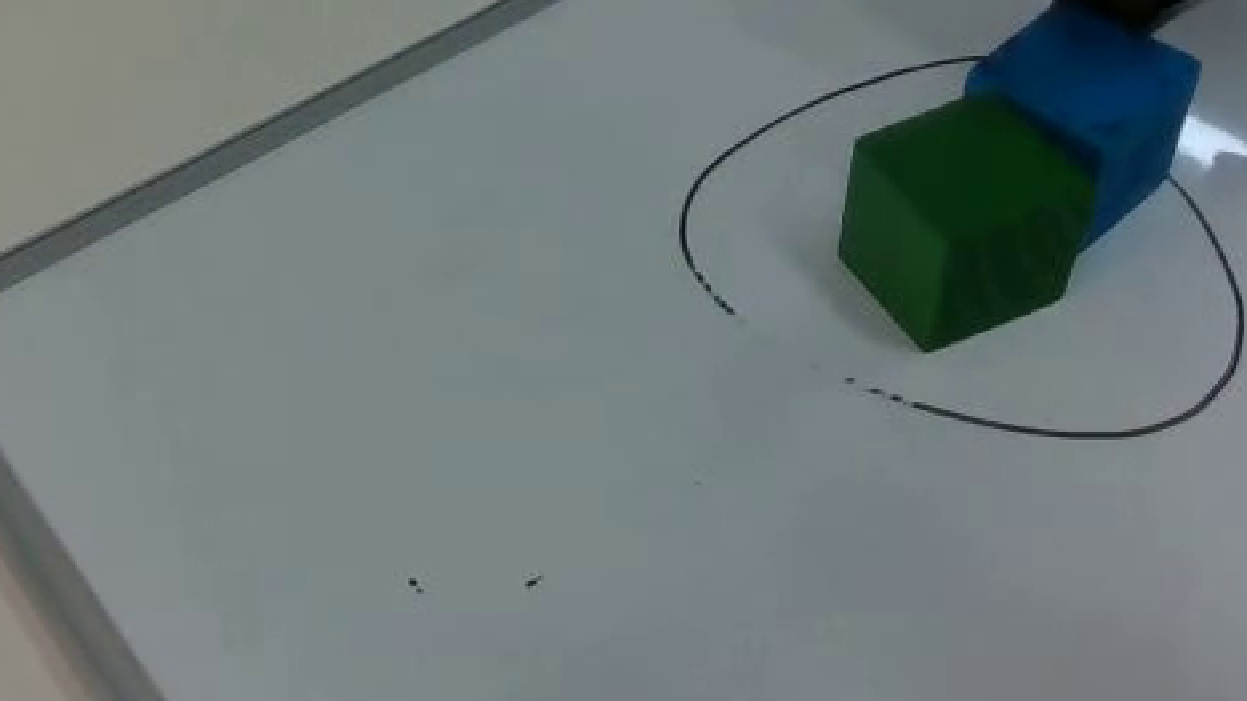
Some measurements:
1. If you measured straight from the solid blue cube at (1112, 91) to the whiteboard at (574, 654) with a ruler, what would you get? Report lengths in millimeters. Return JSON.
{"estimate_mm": 232}
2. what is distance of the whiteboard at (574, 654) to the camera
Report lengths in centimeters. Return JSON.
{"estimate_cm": 44.2}
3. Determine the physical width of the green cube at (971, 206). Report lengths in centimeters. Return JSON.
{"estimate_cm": 7.5}
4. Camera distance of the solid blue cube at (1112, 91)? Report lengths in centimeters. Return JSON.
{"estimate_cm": 48.6}
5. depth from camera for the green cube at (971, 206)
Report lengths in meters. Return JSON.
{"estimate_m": 0.466}
